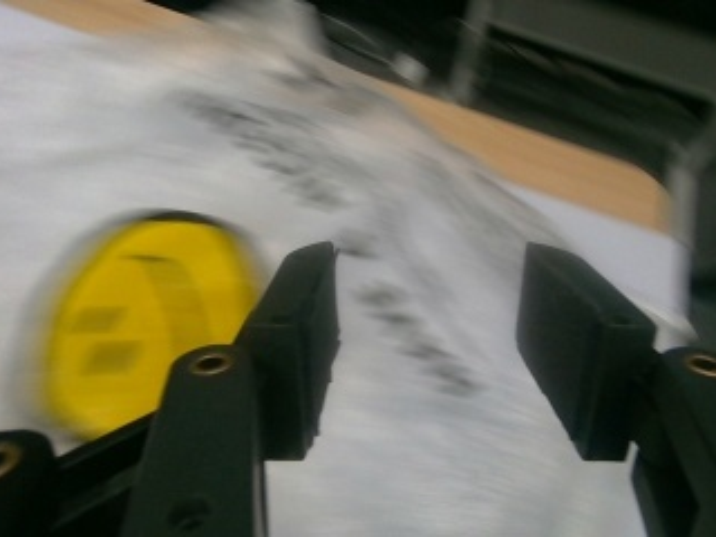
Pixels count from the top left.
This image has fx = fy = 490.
how about the surface at [144, 394], is it farther than 0.1 metres from the camera
Reply YES or NO.
YES
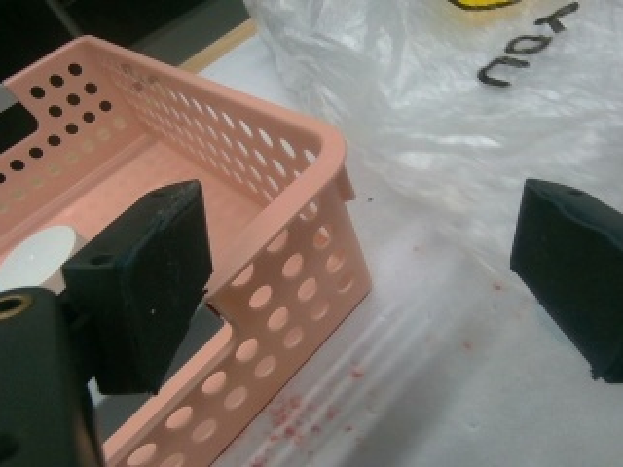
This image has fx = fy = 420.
how about the surface at [423, 263], is it farther than 0.5 metres from the camera
Reply YES or NO.
NO
